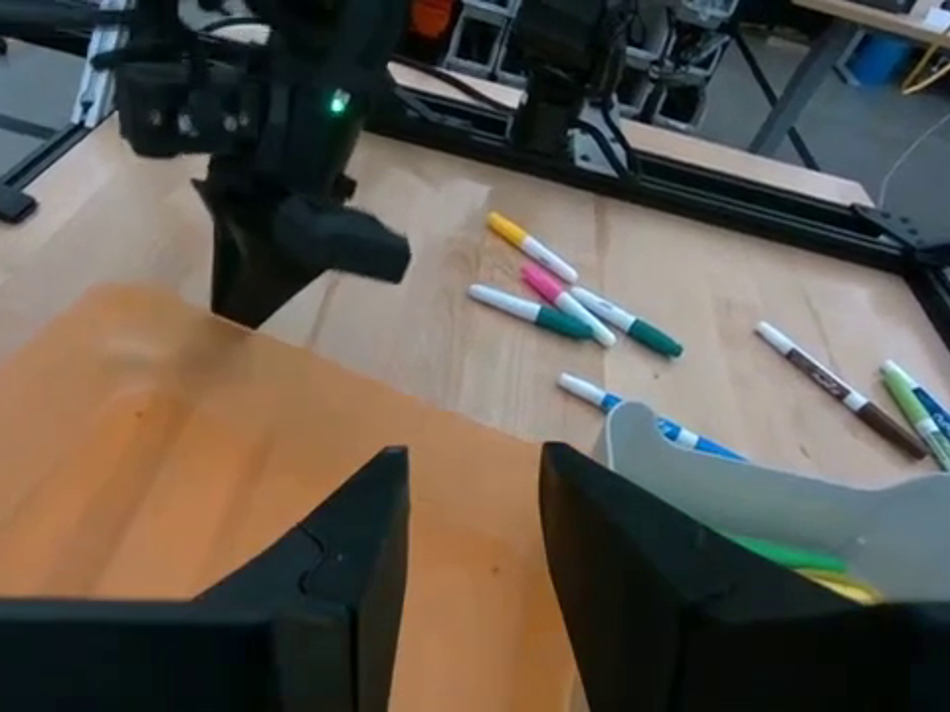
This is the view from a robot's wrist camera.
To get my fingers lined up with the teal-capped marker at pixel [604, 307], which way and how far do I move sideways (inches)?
right 5.2 in
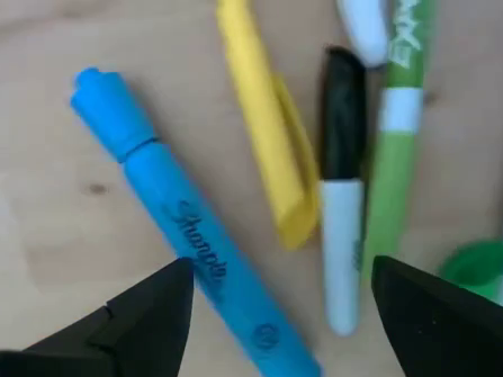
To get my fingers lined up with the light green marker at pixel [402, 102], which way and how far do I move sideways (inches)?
right 1.3 in
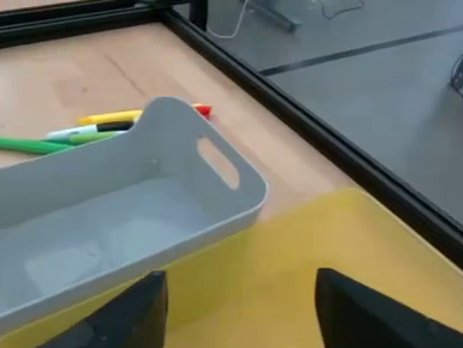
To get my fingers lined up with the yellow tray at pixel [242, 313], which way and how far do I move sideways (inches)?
right 0.7 in
